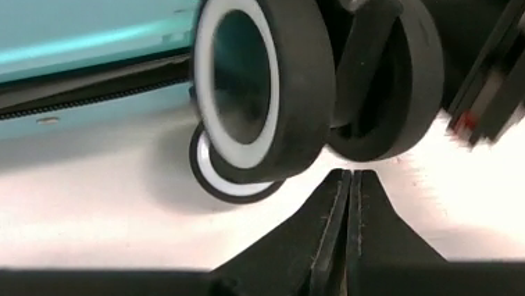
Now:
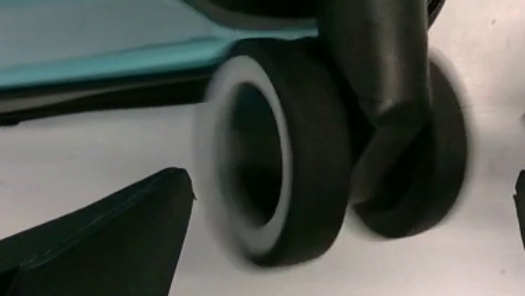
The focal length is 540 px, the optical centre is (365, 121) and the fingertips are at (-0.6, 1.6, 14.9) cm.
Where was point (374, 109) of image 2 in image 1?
out of view
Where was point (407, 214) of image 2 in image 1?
[387, 133]
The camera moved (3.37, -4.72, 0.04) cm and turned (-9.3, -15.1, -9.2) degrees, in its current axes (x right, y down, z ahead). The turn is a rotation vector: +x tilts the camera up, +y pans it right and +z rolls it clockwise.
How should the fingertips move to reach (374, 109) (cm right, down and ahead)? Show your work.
Match in image 1: out of view, so can't triangulate
Depth ≈ 12.4 cm
Right of the camera = (x - centre x) × depth / focal length = (374 - 365) × 12.4 / 540 = 0.2 cm
Down from the camera = (y - centre y) × depth / focal length = (109 - 121) × 12.4 / 540 = -0.3 cm
From the fingertips = (right, down, depth) - fingertips = (0.2, -0.3, 12.4) - (-0.6, 1.6, 14.9) = (0.8, -1.9, -2.5) cm
Would closing now pinch that exact spot? no
